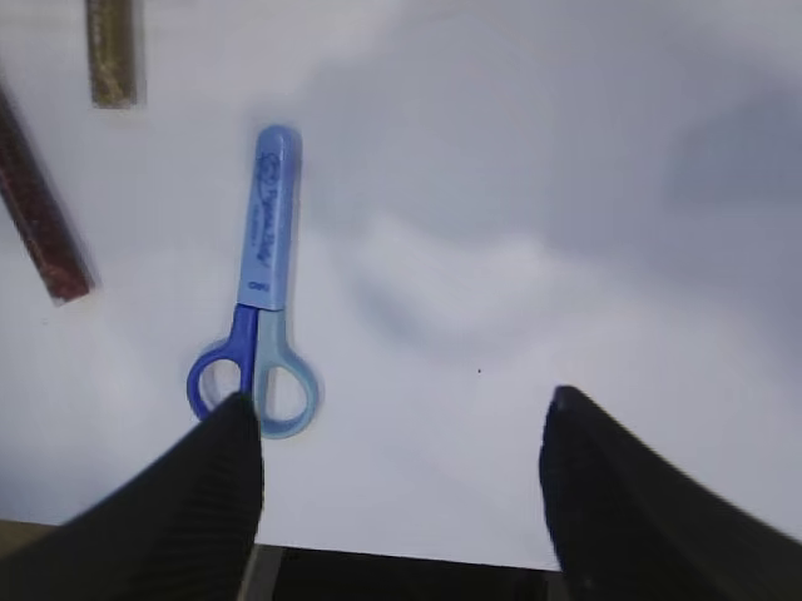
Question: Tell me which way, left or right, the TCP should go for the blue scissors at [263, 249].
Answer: Left

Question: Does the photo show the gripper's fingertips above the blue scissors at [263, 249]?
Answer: No

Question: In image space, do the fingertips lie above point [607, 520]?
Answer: Yes

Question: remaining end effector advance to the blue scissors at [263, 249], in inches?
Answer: About 4.5 inches

